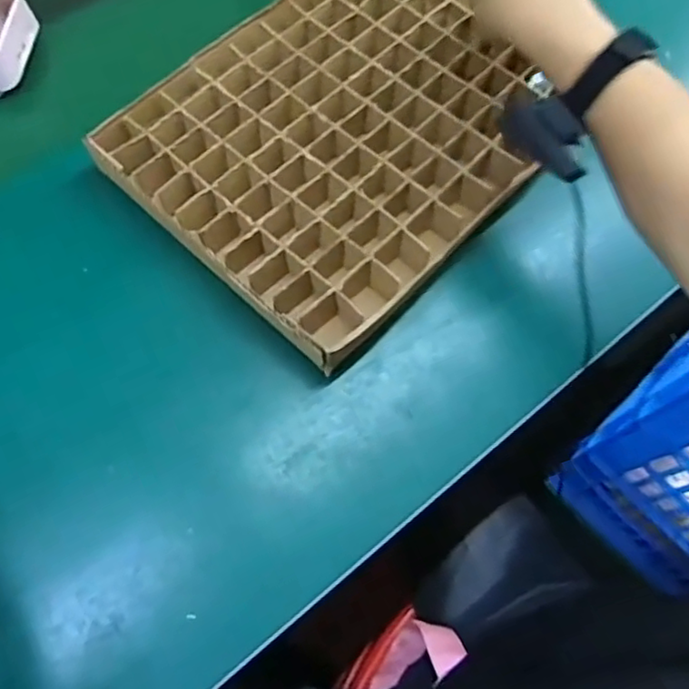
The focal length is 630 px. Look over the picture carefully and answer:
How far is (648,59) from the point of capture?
40.9cm

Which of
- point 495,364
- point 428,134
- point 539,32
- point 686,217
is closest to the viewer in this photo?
point 686,217

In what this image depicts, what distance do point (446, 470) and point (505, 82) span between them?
1.181ft

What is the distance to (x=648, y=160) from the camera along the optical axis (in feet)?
1.34

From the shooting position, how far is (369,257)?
487 mm

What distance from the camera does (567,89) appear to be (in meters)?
0.43

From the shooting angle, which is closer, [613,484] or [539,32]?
[539,32]

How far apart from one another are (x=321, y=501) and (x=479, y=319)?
195mm

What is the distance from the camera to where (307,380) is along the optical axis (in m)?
0.51

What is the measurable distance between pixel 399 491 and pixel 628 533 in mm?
412

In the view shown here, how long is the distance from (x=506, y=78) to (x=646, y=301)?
237mm

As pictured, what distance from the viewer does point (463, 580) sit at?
2.193 feet

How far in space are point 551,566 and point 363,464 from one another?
300 mm

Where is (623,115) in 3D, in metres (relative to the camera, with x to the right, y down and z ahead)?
(0.179, -0.149, 0.413)

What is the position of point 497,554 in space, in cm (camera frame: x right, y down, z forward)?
(15.1, 20.7, 65.6)

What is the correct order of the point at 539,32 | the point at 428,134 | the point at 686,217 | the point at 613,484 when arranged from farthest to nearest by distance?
the point at 613,484 → the point at 428,134 → the point at 539,32 → the point at 686,217

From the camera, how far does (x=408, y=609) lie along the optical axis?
71.8cm

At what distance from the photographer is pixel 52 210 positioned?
53.8 cm

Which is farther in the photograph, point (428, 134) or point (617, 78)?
point (428, 134)

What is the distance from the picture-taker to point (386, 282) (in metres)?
0.51

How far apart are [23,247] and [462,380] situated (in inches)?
15.40

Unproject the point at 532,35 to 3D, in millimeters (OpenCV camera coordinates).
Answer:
(134, -223, 451)

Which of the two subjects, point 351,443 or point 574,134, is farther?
point 351,443
